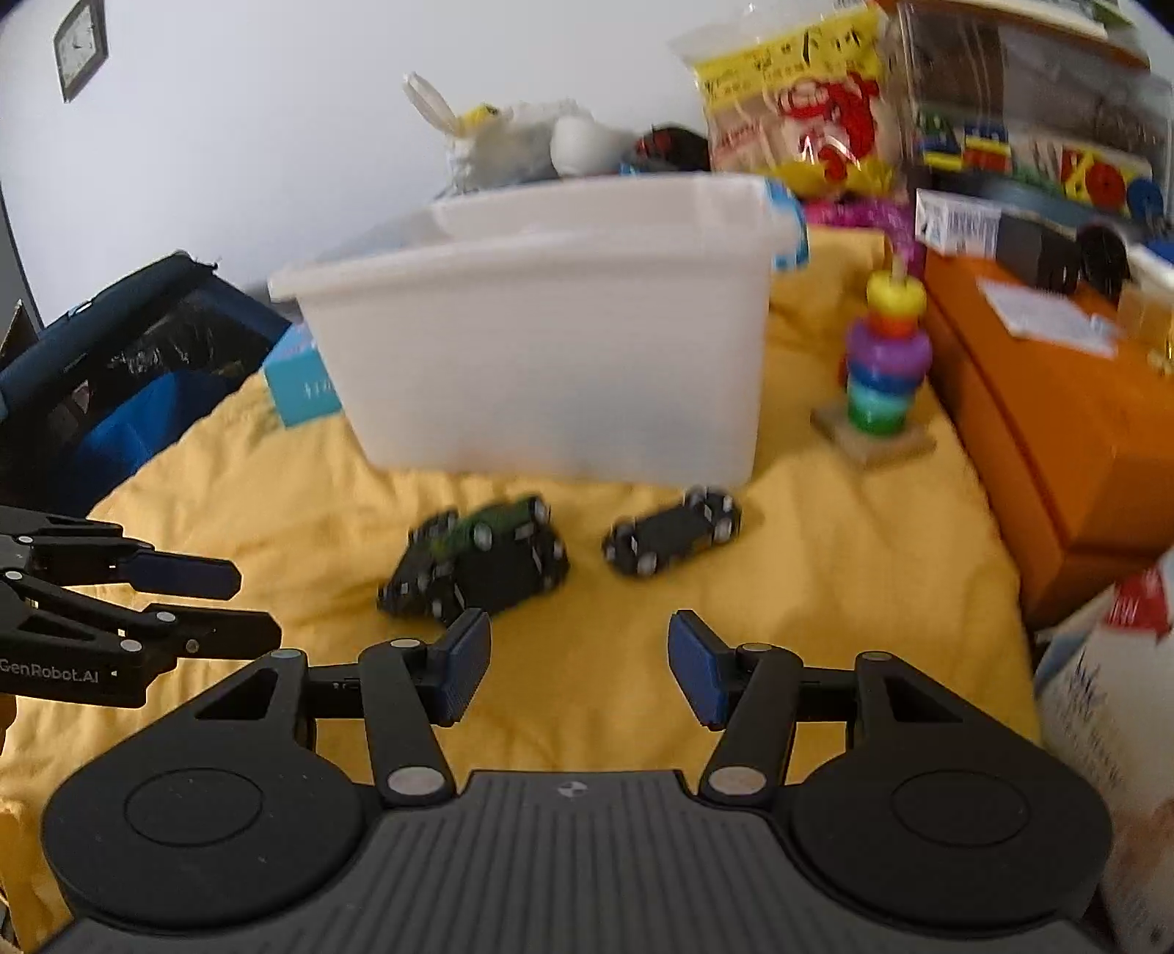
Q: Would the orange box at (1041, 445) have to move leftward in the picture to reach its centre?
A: Yes.
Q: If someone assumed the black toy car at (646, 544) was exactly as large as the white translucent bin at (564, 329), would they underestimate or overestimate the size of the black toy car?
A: Overestimate.
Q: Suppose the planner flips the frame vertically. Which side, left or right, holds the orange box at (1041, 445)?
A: Right.
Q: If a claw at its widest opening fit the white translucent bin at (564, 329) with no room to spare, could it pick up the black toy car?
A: Yes.
